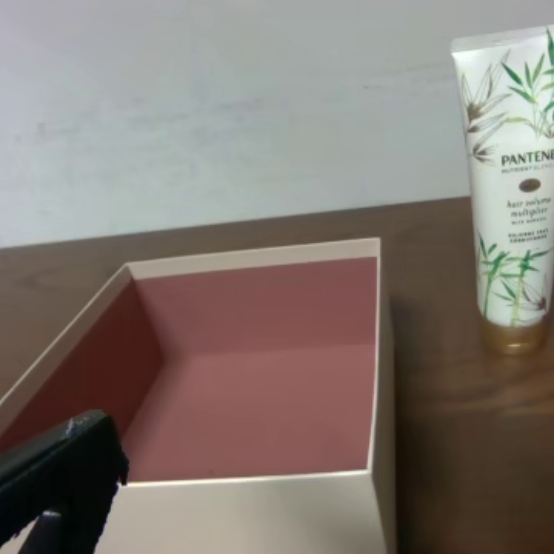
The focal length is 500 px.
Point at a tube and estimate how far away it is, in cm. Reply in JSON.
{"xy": [519, 66], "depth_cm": 26.8}
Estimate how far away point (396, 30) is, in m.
0.512
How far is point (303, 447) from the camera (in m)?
0.309
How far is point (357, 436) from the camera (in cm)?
30.9
